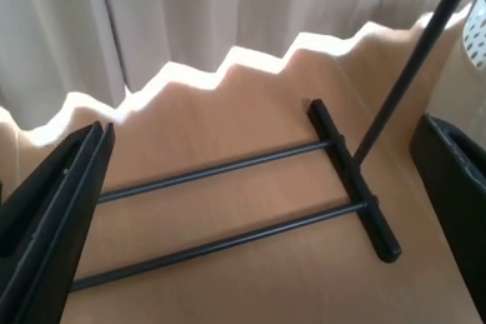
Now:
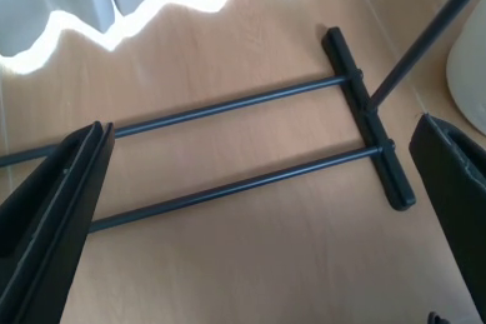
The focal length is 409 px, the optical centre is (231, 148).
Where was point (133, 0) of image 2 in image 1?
[140, 80]
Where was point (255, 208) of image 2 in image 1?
[251, 261]
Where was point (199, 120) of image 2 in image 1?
[198, 182]
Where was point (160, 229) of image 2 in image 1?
[161, 283]
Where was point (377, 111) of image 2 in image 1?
[360, 170]
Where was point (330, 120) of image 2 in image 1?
[317, 180]
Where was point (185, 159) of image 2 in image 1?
[185, 217]
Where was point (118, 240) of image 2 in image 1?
[120, 294]
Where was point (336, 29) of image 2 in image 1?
[319, 101]
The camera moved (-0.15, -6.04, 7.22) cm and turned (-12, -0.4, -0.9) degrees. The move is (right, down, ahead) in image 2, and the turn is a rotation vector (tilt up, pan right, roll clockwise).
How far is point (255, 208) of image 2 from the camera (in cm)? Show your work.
Match in image 1: (251, 261)
Lens distortion: small
Corrected for the turn = (251, 261) rotated by (12, 0.4, 0.9) degrees = (252, 173)
Disparity in y = 173 - 208 = -35 px
Pixels from centre = 173 - 148 = 25 px
Depth = (focal length * move down - pixels from centre * move ahead) / disparity = (409 * (-6.04) - 25 * 7.22) / (-35) = (-2470.36 - 180.5) / (-35) = -2650.86 / (-35) = 75.7 cm
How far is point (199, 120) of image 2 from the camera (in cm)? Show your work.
Match in image 1: (198, 182)
Lens distortion: small
Corrected for the turn = (198, 182) rotated by (12, 0.4, 0.9) degrees = (201, 95)
Disparity in y = 95 - 120 = -25 px
Pixels from centre = 95 - 148 = -53 px
Depth = (focal length * move down - pixels from centre * move ahead) / disparity = (409 * (-6.04) - (-53) * 7.22) / (-25) = (-2470.36 - (-382.66)) / (-25) = -2087.7 / (-25) = 83.5 cm
